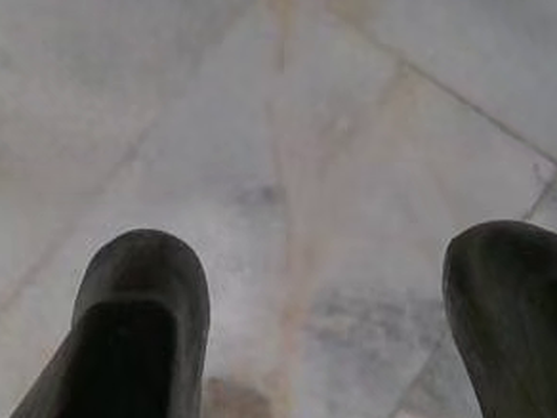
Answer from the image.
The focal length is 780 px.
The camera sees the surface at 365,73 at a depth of 70 cm.
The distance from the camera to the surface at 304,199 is 67 cm.
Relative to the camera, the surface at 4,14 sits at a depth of 68 cm.
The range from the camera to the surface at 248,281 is 66 cm.
